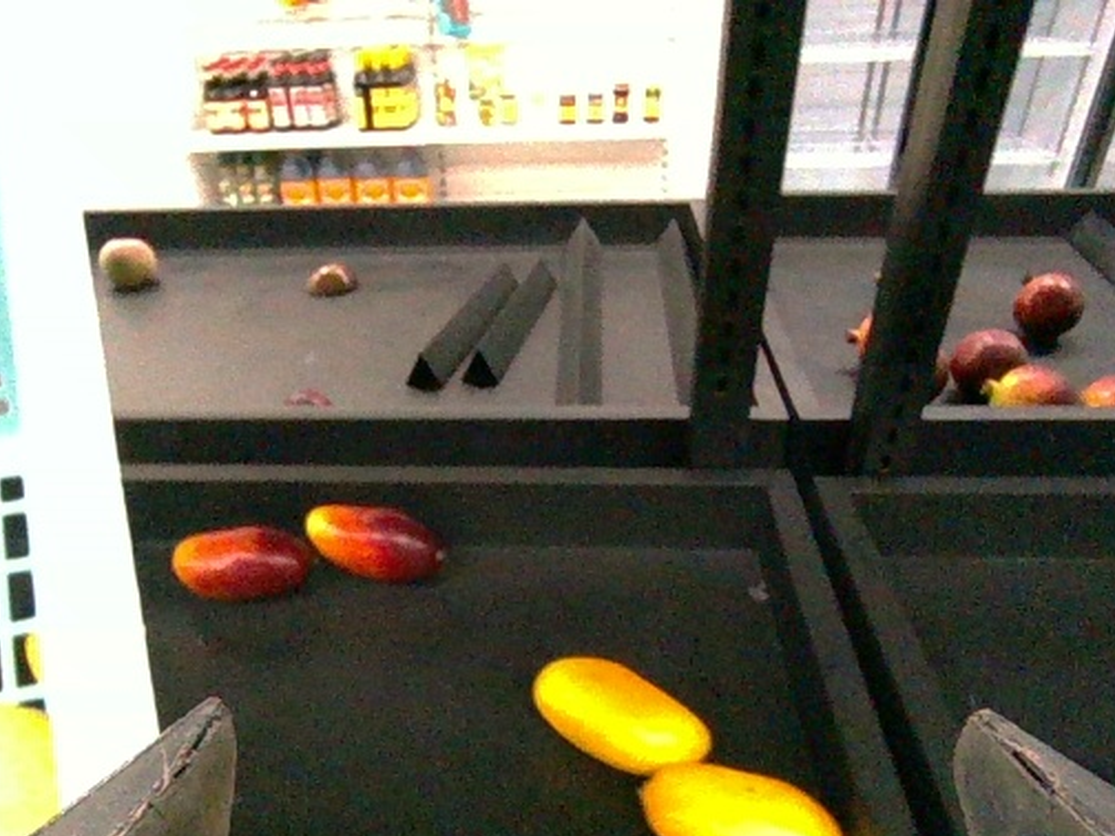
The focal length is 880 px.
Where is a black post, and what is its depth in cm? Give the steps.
Pixel: (726, 248)
Endpoints: (707, 229), (773, 235)
Size in pixels = √((773 - 707)² + (235 - 229)²) = 66 px
Physical size ≈ 5.3 cm
Distance from the camera = focal length × physical size / size in pixels = 880 × 5.3 / 66 = 70.7 cm
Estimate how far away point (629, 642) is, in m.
0.73
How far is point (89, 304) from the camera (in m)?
0.20
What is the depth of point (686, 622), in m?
0.75
